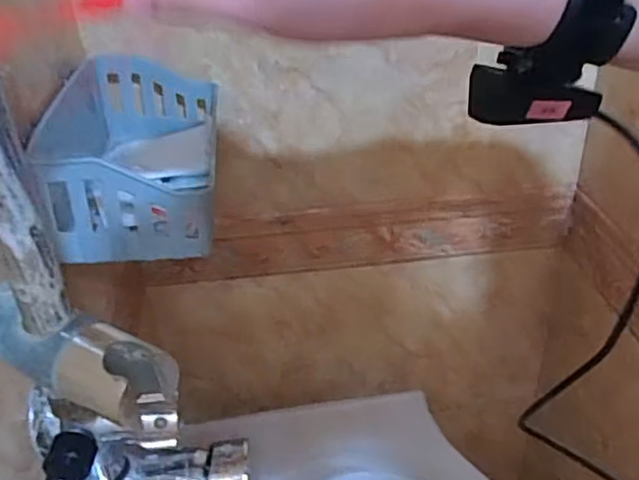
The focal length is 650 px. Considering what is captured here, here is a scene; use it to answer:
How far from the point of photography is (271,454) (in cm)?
77.8

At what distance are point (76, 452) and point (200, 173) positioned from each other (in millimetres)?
307

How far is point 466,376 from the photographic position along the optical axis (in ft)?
3.213

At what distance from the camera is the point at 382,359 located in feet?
3.092

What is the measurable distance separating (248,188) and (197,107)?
0.414 feet

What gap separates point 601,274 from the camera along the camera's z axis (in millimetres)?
800

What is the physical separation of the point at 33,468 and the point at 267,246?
1.450 ft

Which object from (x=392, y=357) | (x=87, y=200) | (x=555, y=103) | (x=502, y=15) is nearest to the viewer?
(x=502, y=15)

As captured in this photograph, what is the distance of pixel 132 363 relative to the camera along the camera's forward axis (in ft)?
1.024

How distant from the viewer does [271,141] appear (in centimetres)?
74.5

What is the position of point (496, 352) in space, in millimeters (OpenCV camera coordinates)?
(263, 167, 963)

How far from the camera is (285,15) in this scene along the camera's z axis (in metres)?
0.284

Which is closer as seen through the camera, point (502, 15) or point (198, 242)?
point (502, 15)

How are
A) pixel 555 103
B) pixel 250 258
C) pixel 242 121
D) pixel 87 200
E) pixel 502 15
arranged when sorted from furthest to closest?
pixel 250 258 → pixel 242 121 → pixel 87 200 → pixel 555 103 → pixel 502 15

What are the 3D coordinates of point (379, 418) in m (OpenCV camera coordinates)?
(0.075, 0.223, 0.808)

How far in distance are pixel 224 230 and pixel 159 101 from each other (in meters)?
0.191

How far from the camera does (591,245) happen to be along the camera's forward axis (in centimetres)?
81.3

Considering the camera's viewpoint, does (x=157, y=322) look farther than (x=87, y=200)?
Yes

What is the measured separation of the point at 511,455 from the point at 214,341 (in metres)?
0.562

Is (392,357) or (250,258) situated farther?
(392,357)

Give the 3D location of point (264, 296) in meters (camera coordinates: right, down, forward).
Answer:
(-0.073, 0.074, 0.861)

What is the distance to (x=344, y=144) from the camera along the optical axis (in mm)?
761

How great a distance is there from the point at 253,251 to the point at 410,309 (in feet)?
0.786
